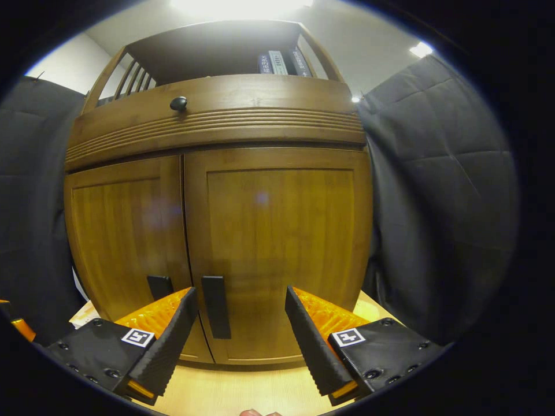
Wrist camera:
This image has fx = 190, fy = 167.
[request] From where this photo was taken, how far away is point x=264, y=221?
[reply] The distance between the lens and point x=264, y=221 is 24.1 centimeters.
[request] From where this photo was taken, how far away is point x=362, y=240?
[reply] The distance between the lens and point x=362, y=240 is 26.2 centimeters.
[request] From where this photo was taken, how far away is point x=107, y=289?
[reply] The distance between the lens and point x=107, y=289 is 20.5 centimeters.
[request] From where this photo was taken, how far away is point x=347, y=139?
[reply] The distance between the lens and point x=347, y=139 is 25.0 centimeters.
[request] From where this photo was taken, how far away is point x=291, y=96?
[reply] The distance between the lens and point x=291, y=96 is 23.8 centimeters.
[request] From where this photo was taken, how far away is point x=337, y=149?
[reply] The distance between the lens and point x=337, y=149 is 24.7 centimeters.
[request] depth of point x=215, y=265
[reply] Point x=215, y=265 is at a depth of 23.6 centimeters.
